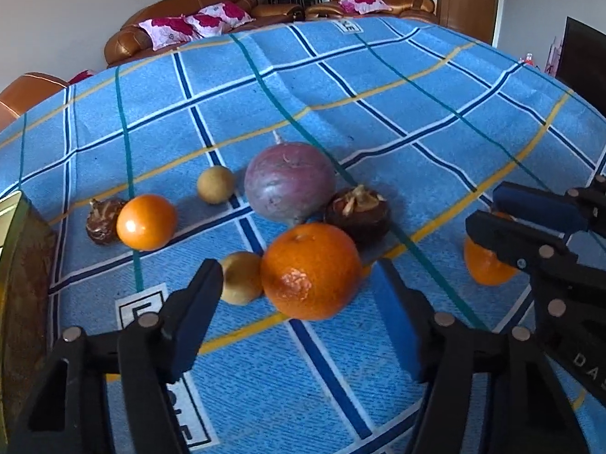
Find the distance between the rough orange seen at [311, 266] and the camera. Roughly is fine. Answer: 4 inches
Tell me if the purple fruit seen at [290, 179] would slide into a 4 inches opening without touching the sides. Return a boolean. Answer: true
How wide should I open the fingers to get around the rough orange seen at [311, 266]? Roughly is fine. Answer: 2 inches
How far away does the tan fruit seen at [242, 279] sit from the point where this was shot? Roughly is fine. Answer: 5 inches
